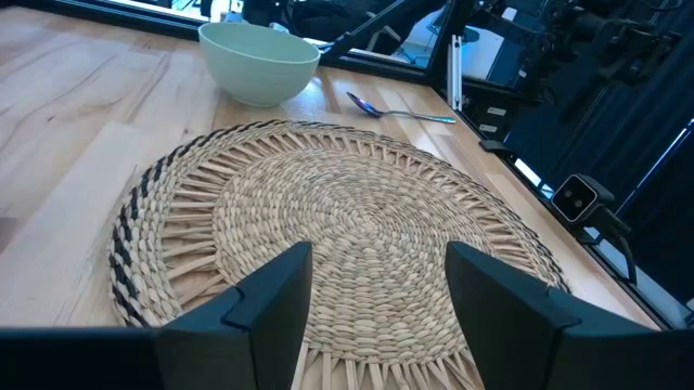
Looking at the image, is the bowl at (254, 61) situated on the gripper's left or right? -> Left
up or down in the picture so the gripper points at the bowl -> Up
